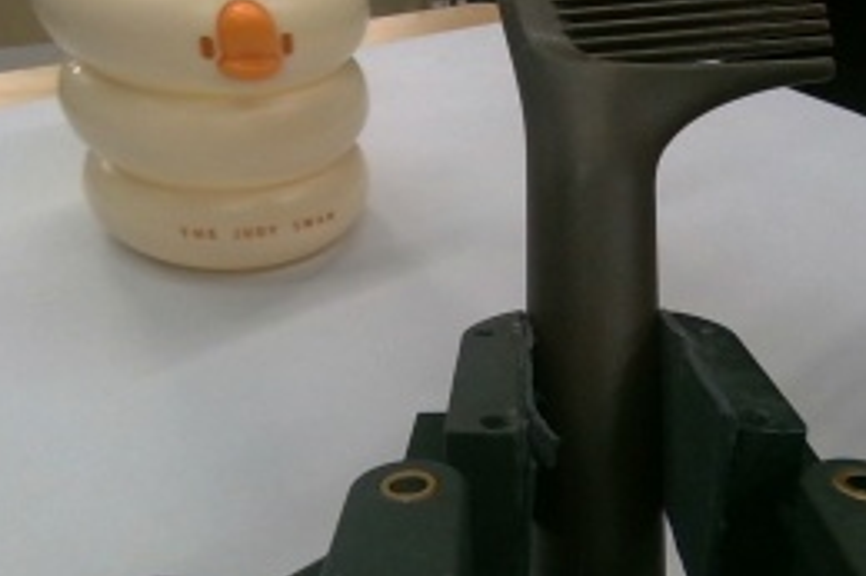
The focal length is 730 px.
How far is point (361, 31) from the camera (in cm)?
24.6
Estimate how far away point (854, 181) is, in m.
0.396
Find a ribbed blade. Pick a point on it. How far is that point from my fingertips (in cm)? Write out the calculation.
Where the fingertips would meet: at (584, 379), depth ≈ 11.2 cm
Ribbed blade: at (651, 14), depth ≈ 10.3 cm
Forward = object depth − fingertip depth = 10.3 − 11.2 = -0.9 cm
Right of the fingertips ≈ 0.9 cm
Down from the fingertips ≈ -5.2 cm
Distance = √(forward² + right² + down²) = √((-0.9)² + 0.9² + (-5.2)²) = 5.4 cm
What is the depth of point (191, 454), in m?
0.201
